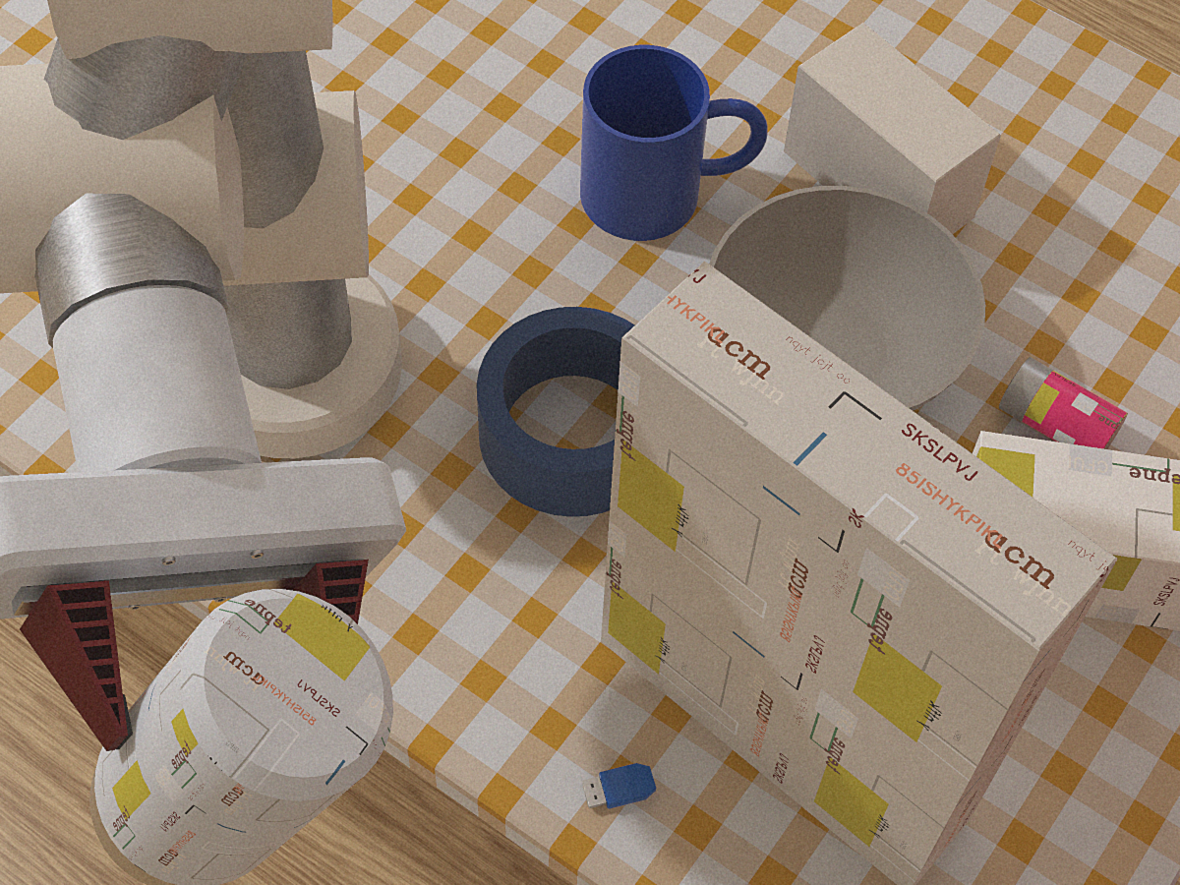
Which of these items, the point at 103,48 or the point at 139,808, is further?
the point at 103,48

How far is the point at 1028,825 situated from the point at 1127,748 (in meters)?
0.069

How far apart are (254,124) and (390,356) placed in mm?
249

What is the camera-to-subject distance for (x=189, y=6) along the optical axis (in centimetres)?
71.1

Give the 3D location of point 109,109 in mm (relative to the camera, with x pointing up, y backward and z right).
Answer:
(127, -736, -183)

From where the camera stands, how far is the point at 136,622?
1817 mm

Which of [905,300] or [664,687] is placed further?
[905,300]

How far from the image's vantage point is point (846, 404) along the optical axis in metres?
0.741

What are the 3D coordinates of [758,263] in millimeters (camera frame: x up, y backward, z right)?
(102, -1094, 96)

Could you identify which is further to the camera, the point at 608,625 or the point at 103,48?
the point at 608,625

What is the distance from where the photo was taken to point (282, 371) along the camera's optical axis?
3.335 feet

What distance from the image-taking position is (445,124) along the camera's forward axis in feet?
3.844

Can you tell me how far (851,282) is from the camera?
1.109m

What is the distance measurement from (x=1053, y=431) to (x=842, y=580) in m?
0.330

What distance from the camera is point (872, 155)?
1.094 metres

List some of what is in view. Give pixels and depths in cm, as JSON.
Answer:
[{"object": "mug", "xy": [652, 169], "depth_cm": 107.4}]

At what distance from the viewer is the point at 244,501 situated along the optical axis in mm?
712

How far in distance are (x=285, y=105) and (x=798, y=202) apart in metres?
0.364
